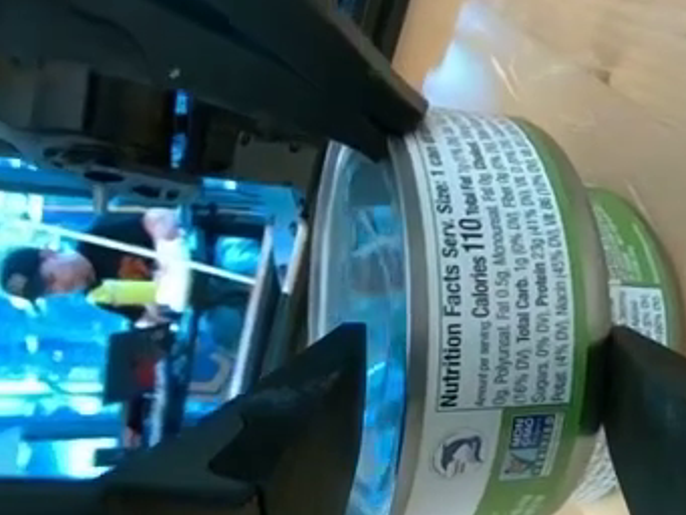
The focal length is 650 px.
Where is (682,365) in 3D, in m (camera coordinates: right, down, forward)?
(0.045, 0.014, 0.081)

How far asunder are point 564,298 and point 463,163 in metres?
0.026

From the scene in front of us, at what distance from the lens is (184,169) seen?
0.349 meters

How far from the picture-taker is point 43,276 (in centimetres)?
276.2

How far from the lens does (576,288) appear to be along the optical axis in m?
0.094

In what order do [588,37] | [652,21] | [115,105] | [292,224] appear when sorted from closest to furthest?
[652,21] → [588,37] → [115,105] → [292,224]

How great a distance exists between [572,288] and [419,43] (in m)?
0.224

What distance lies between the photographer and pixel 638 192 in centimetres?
15.1

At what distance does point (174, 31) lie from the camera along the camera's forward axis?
0.096 metres

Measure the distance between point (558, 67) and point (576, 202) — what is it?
10.0 centimetres

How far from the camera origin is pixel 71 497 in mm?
37

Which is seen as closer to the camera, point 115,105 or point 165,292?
point 115,105

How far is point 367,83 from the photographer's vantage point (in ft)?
0.327

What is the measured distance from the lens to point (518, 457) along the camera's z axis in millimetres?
96

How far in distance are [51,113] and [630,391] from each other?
11.18 inches

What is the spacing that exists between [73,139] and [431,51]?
16.7 cm

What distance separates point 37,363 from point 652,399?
335.5cm

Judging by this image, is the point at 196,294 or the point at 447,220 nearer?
the point at 447,220

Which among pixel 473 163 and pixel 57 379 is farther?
pixel 57 379

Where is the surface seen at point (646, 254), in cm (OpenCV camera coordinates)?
(6.7, -0.1, 13.5)

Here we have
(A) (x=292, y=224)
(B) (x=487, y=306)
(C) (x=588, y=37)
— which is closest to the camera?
(B) (x=487, y=306)

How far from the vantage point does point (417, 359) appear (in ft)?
0.302

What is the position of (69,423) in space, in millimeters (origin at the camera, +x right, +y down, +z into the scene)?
(-1218, 745, 3136)
